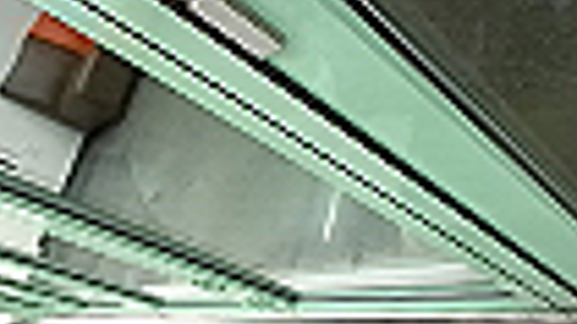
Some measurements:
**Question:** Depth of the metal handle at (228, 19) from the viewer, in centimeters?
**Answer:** 42.3 centimeters.

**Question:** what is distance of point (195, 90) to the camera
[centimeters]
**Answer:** 53.2 centimeters.

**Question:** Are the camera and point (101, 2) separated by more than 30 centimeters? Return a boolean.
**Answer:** True

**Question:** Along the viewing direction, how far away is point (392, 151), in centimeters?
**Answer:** 58.4 centimeters.

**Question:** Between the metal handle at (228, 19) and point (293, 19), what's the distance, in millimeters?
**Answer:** 54 millimeters.

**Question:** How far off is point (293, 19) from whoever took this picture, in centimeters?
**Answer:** 42.3 centimeters.

